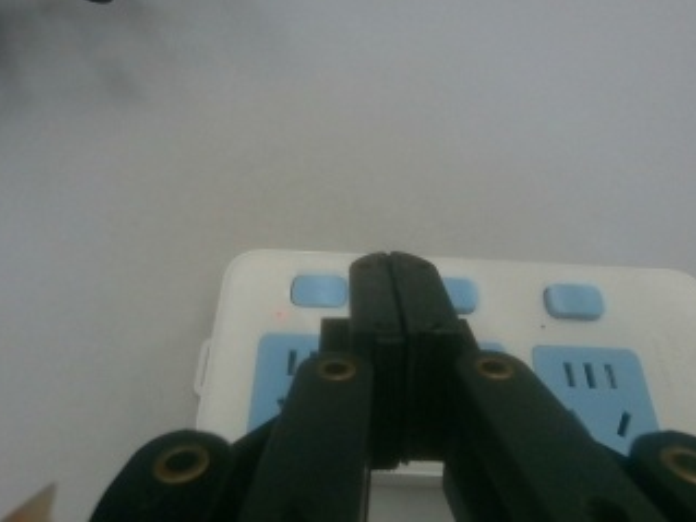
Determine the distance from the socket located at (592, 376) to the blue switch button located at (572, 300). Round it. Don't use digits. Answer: One inch
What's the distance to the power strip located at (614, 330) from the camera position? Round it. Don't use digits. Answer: Six inches
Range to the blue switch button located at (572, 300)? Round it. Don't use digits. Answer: Six inches
